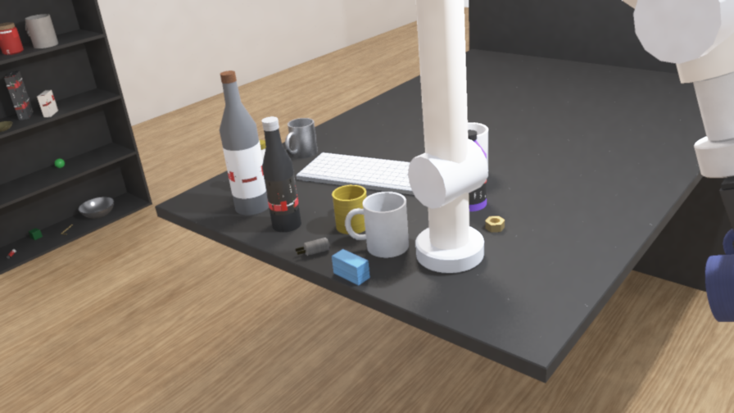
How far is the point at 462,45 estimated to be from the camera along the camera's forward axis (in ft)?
3.316

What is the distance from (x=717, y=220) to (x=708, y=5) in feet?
5.394

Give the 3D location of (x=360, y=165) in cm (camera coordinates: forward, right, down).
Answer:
(154.8, -1.4, -9.7)

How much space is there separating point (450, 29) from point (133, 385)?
1.580 meters

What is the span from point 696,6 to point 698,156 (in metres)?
0.169

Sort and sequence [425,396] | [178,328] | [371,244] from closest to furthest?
[371,244], [425,396], [178,328]

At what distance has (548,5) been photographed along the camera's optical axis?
84.03 inches

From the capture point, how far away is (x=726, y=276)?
2.472 ft

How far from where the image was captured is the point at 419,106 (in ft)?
6.270

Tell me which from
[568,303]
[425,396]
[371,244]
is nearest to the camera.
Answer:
[568,303]

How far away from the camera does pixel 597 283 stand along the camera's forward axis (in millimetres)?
1098

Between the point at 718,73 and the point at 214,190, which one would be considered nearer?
the point at 718,73

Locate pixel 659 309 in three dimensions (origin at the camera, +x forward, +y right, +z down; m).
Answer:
(2.148, 0.950, 0.335)

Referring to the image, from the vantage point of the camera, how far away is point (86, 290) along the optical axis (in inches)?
99.48

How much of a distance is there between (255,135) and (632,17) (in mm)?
1278

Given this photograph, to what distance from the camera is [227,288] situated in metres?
2.462

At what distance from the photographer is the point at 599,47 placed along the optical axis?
2.086 meters

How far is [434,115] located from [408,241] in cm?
28.6

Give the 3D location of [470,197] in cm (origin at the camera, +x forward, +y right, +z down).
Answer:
(133.1, 20.9, -1.9)

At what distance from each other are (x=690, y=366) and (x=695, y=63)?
1.489 m

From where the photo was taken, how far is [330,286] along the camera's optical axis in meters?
1.186

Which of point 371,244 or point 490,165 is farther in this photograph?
point 490,165
